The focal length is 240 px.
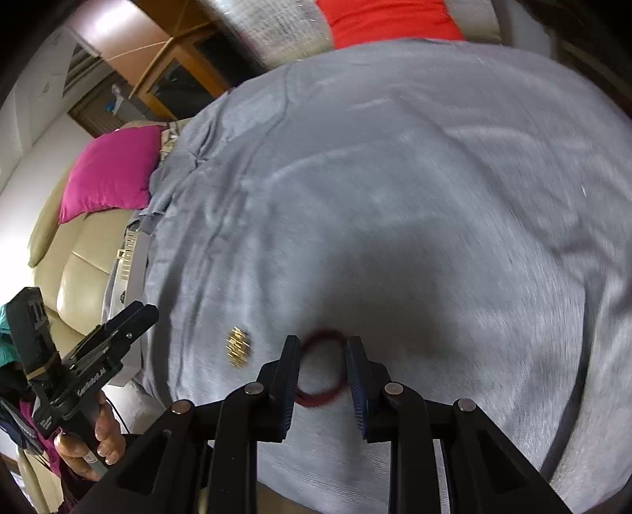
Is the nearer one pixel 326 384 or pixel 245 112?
pixel 326 384

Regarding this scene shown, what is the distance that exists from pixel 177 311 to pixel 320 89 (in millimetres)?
513

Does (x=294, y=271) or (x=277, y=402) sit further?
(x=294, y=271)

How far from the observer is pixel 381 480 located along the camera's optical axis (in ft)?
0.395

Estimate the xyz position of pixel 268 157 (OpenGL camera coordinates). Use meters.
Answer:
(-0.082, 0.195, -0.350)

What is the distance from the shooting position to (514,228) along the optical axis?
130 millimetres

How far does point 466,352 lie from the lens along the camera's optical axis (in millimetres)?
125

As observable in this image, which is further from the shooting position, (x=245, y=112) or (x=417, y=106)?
(x=245, y=112)

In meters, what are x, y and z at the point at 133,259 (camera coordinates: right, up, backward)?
(-0.394, 0.042, -0.407)

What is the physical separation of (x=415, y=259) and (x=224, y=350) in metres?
0.192

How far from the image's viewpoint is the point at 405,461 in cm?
4.7

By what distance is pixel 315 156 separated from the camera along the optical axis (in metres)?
0.282

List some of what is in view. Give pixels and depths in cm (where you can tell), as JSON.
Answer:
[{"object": "dark red ring", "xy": [316, 400]}, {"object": "grey cloth", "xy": [395, 197], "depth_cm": 19.3}]

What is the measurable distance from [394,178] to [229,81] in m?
0.961

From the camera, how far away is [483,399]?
109 millimetres

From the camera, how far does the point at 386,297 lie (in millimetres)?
164

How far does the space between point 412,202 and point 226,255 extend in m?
0.215

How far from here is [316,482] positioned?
0.456ft
